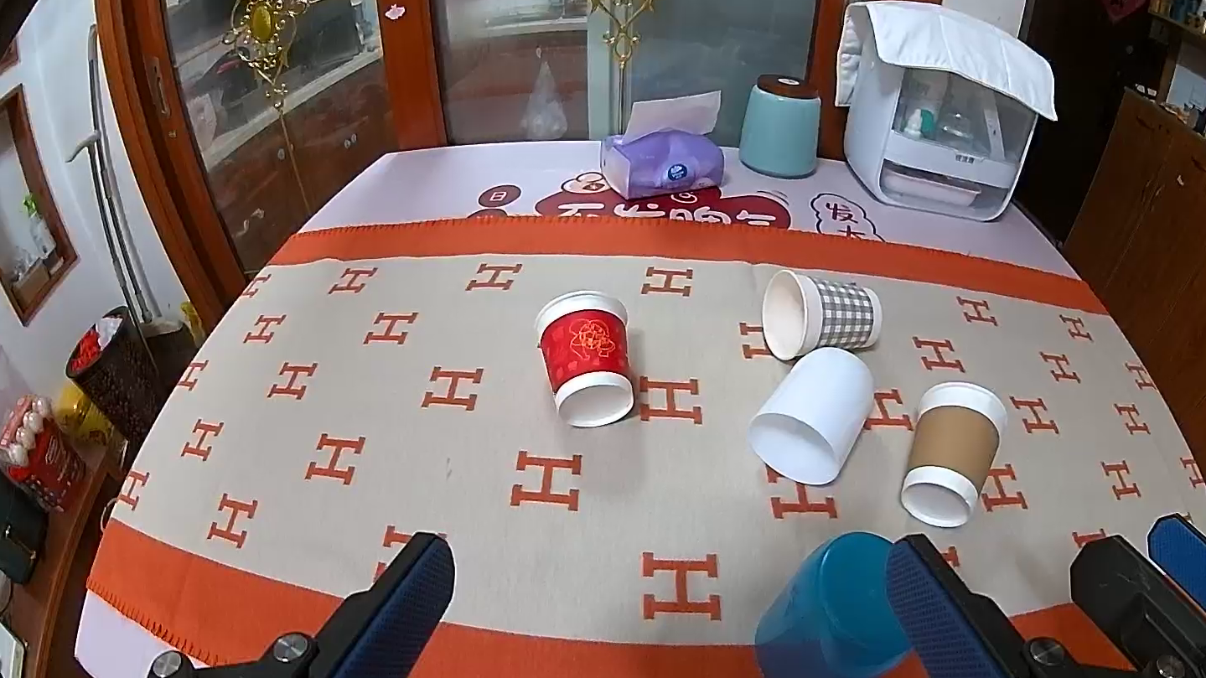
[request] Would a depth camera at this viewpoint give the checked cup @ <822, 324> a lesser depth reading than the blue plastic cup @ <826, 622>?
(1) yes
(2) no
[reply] 2
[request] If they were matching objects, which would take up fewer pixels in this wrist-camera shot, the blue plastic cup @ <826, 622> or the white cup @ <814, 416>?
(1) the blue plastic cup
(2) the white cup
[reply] 2
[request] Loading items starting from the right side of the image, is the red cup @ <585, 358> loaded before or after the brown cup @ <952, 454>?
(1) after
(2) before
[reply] 1
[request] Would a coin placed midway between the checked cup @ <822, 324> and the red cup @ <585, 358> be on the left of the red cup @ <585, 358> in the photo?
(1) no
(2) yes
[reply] 1
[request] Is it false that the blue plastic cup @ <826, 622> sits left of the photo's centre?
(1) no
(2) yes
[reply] 2
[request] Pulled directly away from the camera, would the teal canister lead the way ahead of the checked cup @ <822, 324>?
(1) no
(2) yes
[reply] 2
